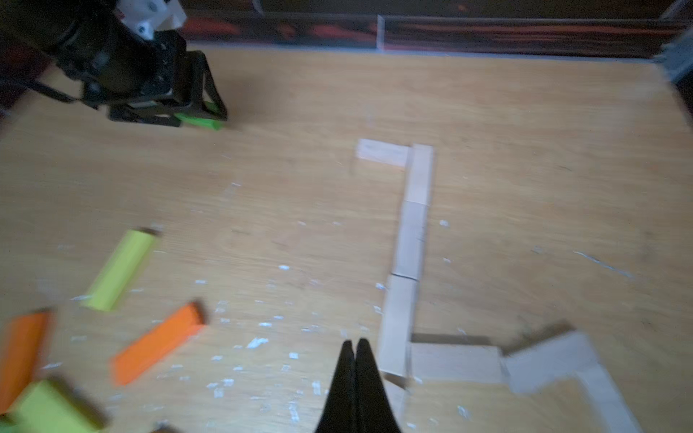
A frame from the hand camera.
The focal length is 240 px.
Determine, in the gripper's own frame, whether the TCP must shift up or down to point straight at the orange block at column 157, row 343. Down
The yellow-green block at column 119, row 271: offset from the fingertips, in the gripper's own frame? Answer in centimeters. Left by 28.7 cm, down by 10.4 cm, forward by 17.3 cm
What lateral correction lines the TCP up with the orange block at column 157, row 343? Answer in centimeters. Left by 20.7 cm
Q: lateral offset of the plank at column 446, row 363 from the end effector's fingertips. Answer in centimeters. Right by 9.5 cm
